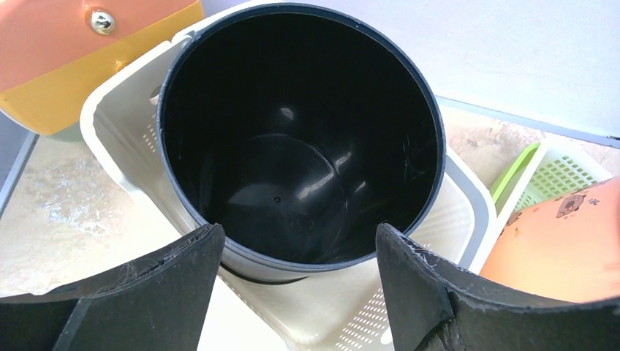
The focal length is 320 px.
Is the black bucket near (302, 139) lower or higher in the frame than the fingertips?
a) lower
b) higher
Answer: b
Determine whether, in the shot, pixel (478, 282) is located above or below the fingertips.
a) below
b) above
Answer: a
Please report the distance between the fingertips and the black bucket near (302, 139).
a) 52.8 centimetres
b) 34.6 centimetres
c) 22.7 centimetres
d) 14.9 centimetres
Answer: b
